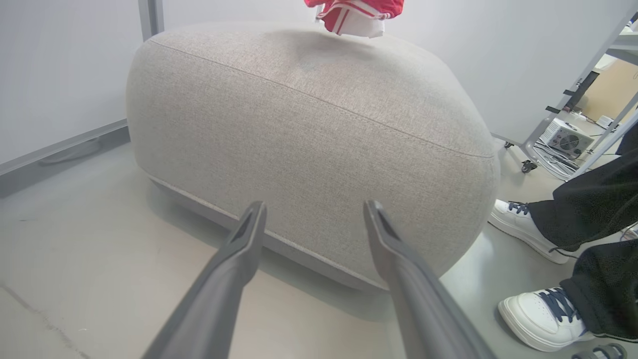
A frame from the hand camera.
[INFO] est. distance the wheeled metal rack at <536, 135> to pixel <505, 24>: 57.6 centimeters
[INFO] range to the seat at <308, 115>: 28.1 centimeters
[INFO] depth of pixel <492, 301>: 52.9 centimeters
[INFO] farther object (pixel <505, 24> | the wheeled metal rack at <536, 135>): the wheeled metal rack at <536, 135>
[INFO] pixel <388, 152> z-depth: 27.0 centimeters
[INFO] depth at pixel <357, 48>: 39.1 centimeters
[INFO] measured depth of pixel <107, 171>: 56.4 centimeters
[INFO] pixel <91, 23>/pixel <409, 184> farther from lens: pixel <91, 23>
